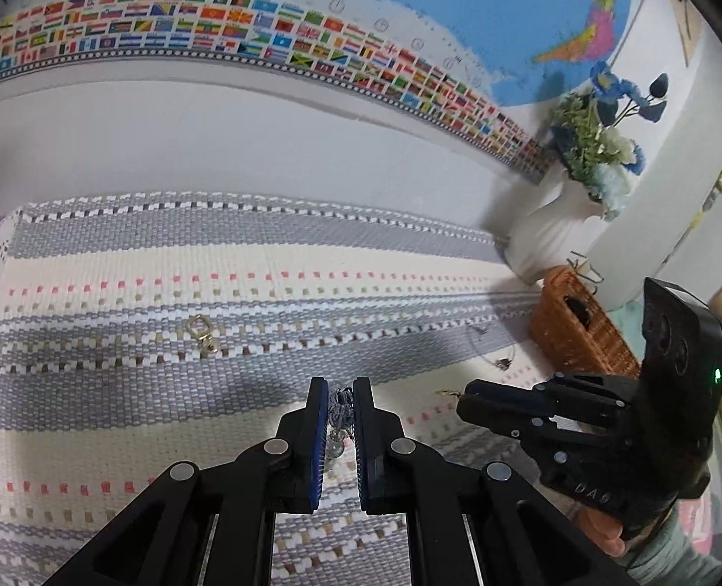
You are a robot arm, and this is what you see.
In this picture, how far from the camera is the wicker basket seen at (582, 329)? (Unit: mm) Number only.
254
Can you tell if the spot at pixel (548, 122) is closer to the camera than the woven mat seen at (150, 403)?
no
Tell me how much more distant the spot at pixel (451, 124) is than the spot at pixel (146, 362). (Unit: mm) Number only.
152
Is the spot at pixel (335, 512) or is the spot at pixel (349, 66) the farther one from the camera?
spot at pixel (349, 66)
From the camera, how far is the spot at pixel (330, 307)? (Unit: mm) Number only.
222
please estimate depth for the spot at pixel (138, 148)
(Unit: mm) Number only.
175
